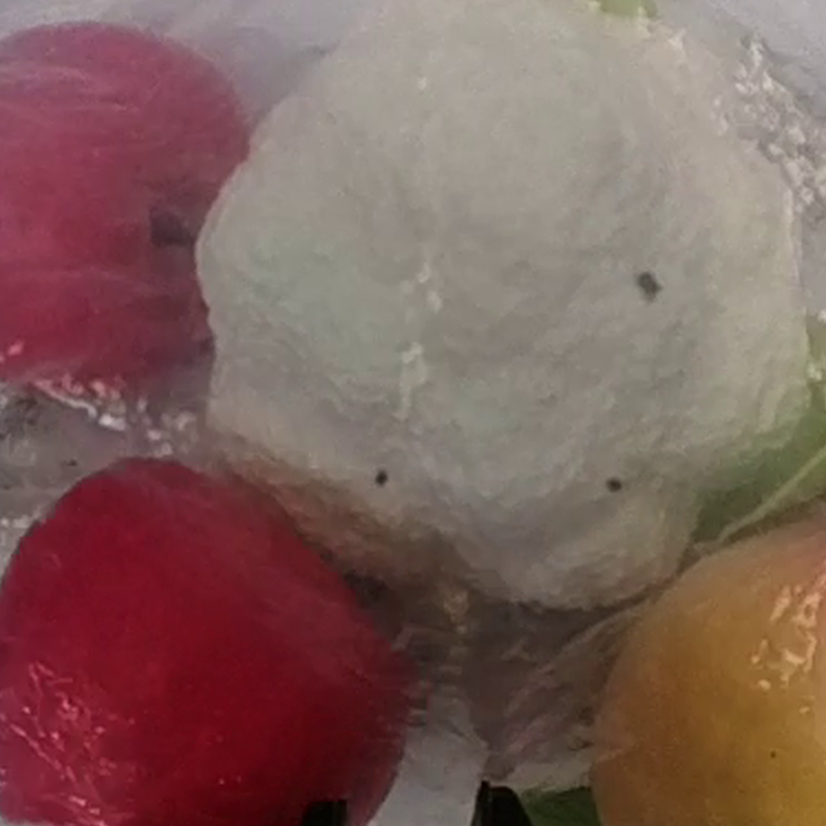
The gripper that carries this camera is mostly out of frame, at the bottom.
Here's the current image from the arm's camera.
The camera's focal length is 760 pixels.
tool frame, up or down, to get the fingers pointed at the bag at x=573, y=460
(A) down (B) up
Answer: B
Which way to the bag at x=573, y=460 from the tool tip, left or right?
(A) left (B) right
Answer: B
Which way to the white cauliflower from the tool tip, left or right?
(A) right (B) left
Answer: A
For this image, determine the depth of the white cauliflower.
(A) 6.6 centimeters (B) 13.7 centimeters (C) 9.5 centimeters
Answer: C
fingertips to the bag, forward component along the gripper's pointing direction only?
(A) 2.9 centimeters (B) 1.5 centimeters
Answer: A
